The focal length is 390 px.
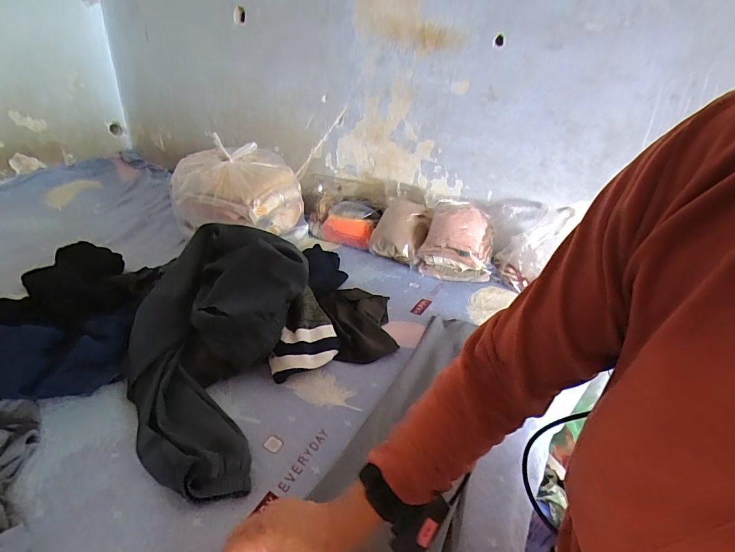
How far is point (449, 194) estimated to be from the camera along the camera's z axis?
1.178m

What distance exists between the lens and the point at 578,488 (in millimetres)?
287

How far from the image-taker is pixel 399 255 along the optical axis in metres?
1.127

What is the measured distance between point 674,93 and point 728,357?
91.9 cm

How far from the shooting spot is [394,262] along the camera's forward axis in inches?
46.16

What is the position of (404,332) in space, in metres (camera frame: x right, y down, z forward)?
(0.082, 0.125, 0.862)

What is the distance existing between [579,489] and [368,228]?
1.016m

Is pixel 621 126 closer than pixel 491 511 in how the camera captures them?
No

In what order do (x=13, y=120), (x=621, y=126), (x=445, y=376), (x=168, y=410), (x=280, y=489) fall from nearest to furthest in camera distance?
(x=445, y=376), (x=280, y=489), (x=168, y=410), (x=621, y=126), (x=13, y=120)

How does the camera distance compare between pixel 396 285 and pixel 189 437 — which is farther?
pixel 396 285

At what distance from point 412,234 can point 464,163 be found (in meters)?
0.252

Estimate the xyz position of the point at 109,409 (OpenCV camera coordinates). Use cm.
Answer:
(-43.0, 22.2, 65.2)

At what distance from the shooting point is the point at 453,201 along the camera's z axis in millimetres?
1163

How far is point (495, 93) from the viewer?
39.98 inches

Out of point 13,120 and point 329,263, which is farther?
point 13,120

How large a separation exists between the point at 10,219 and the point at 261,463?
1335 millimetres

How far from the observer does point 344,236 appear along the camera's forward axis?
1264 millimetres

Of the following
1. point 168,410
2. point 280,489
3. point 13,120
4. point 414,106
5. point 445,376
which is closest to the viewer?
point 445,376

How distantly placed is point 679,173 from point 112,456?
73.9cm

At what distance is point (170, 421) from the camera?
0.608 m

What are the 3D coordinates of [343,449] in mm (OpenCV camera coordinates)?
(-36, 264, 596)

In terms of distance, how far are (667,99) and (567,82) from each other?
0.207m

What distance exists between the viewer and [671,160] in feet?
0.769
